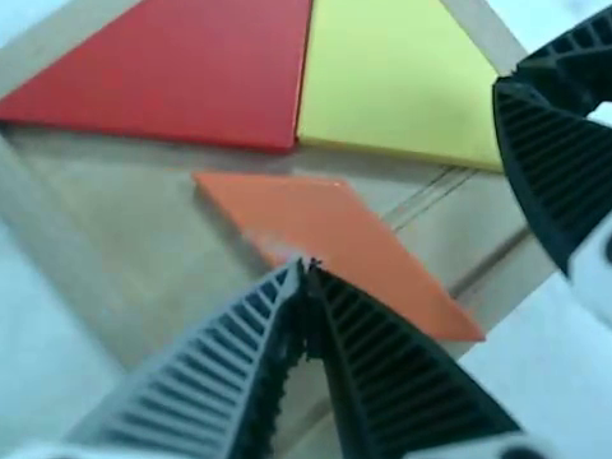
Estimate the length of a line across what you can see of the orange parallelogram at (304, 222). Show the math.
Actual span ≈ 6.5 cm
Edges: (197, 175), (440, 283)
Span in pixels = √((440 − 197)² + (283 − 175)²) = 266 px
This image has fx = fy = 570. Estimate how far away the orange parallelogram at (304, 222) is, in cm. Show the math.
Depth = focal length × actual span / span in pixels = 570 × 6.5 / 266 = 13.9 cm
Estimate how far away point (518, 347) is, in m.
0.144
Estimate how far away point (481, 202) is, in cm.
14.5
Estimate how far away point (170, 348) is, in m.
0.095
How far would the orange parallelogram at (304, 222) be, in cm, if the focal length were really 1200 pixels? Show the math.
Depth = focal length × actual span / span in pixels = 1200 × 6.5 / 266 = 29.3 cm
